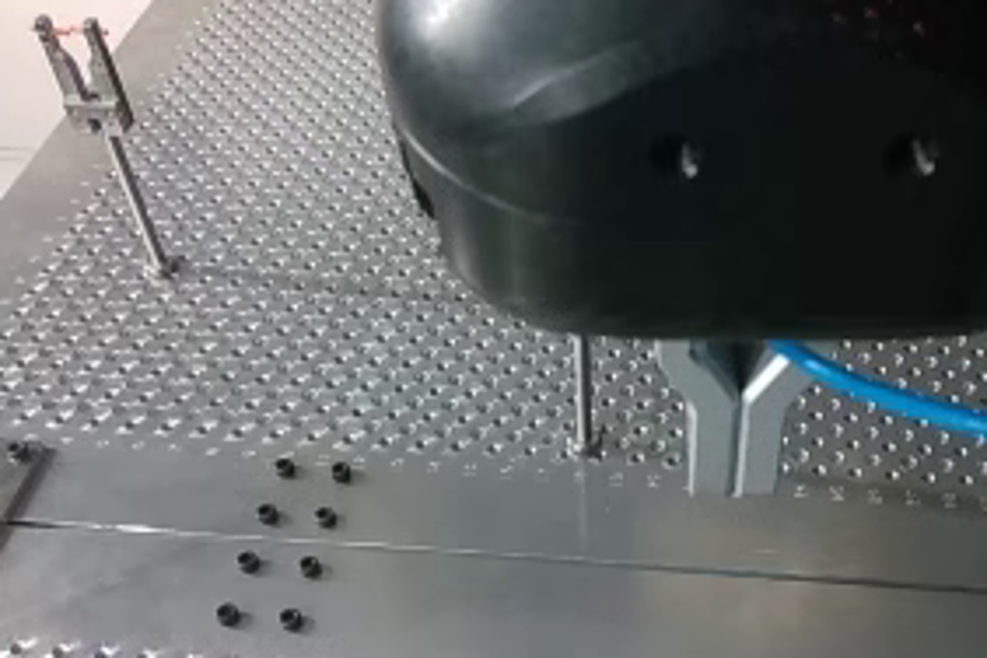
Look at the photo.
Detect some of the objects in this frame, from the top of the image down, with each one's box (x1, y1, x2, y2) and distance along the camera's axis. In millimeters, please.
metal clamp: [35, 14, 178, 276], 583 mm
metal rod: [105, 136, 172, 276], 669 mm
metal rod: [570, 336, 598, 455], 589 mm

